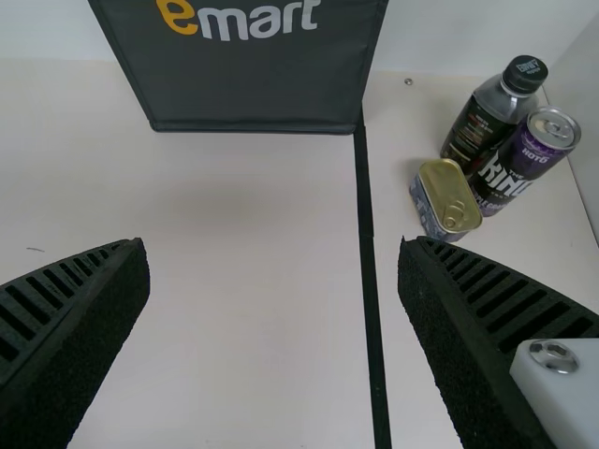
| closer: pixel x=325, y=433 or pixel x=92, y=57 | pixel x=325, y=433 |
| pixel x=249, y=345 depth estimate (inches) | 16 |
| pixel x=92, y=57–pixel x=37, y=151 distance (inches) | 7 |
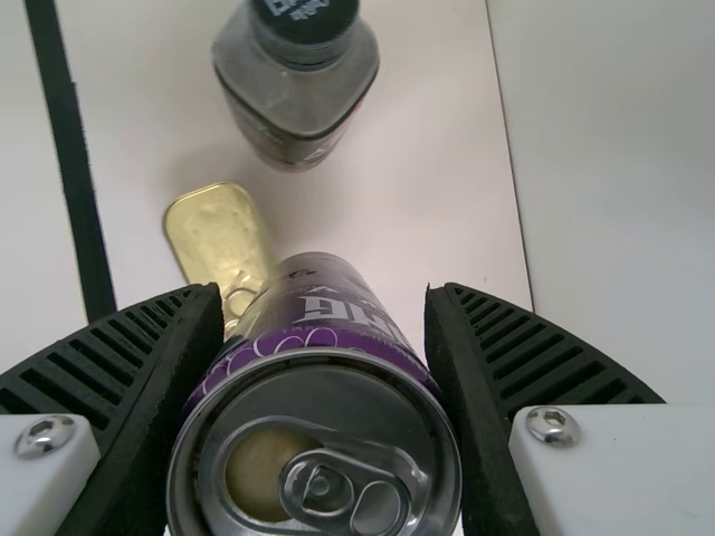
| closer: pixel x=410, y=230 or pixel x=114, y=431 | pixel x=114, y=431 |
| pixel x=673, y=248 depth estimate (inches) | 9 |
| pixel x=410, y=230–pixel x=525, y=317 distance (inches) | 9 |
